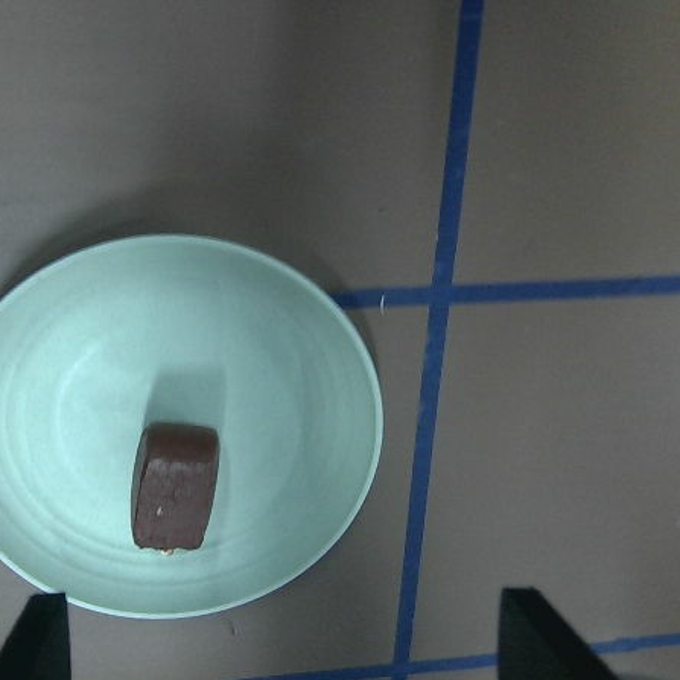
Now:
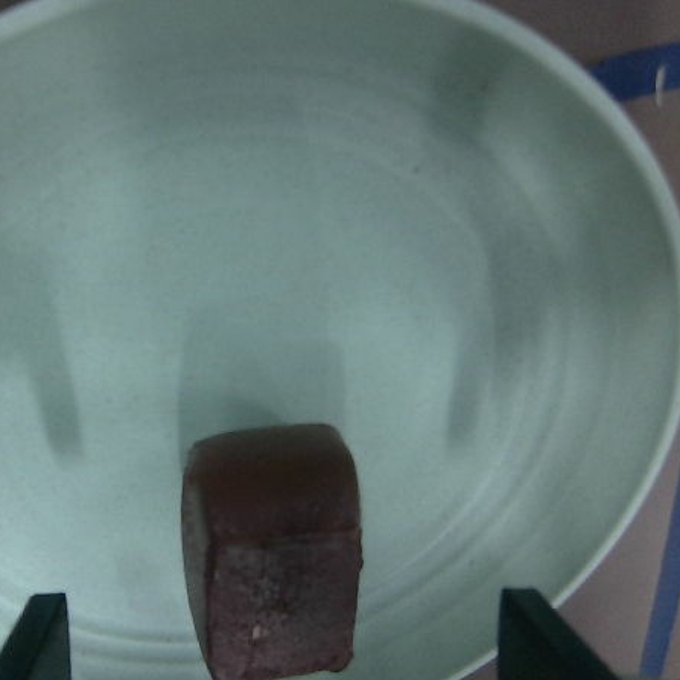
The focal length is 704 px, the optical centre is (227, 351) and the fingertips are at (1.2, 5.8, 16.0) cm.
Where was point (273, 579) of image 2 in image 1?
[171, 481]
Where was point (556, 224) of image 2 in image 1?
[329, 355]
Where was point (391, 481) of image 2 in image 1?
[247, 472]
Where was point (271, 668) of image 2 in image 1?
[163, 537]
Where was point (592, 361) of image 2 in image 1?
[346, 422]
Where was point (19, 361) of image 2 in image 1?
[76, 371]
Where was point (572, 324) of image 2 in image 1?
[338, 403]
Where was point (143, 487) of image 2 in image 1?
[120, 448]
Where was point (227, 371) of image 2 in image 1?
[171, 395]
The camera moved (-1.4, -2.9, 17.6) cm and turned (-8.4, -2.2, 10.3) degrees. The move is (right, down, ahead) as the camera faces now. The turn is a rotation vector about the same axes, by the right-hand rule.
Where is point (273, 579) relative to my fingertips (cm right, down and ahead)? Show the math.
In image 1: (171, 481)
Lens distortion: small
Without the rotation = (171, 481) rotated by (8.4, 2.2, -10.3) degrees = (213, 382)
Parallax in y = 382 − 579 = -197 px
Pixels from centre = 382 − 351 = 31 px
Depth = (focal length × move down − pixels from centre × move ahead) / parallax = (704 × (-2.9) − 31 × 17.6) / (-197) = (-2041.6 − 545.6) / (-197) = -2587.2 / (-197) = 13.1 cm
Right of the camera = (x − centre x) × depth / focal length = (273 − 227) × 13.1 / 704 = 0.9 cm
Down from the camera = (y − centre y) × depth / focal length = (579 − 351) × 13.1 / 704 = 4.2 cm
Offset = (right, down, depth) − fingertips = (0.9, 4.2, 13.1) − (1.2, 5.8, 16.0) = (-0.3, -1.6, -2.9) cm
If I closed now, would that point be between the fingertips? no
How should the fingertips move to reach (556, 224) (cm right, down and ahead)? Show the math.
In image 1: (329, 355)
Lens distortion: small
Without the rotation = (329, 355) rotated by (8.4, 2.2, -10.3) degrees = (348, 230)
Parallax in x = 348 − 556 = -208 px
Pixels from centre = 348 − 227 = 121 px
Depth = (focal length × move right − pixels from centre × move ahead) / parallax = (704 × (-1.4) − 121 × 17.6) / (-208) = (-985.6 − 2129.6) / (-208) = -3115.2 / (-208) = 15.0 cm
Right of the camera = (x − centre x) × depth / focal length = (556 − 227) × 15.0 / 704 = 7.0 cm
Down from the camera = (y − centre y) × depth / focal length = (224 − 351) × 15.0 / 704 = -2.7 cm
Offset = (right, down, depth) − fingertips = (7.0, -2.7, 15.0) − (1.2, 5.8, 16.0) = (5.8, -8.5, -1.0) cm
If I closed now, would that point be between the fingertips? no
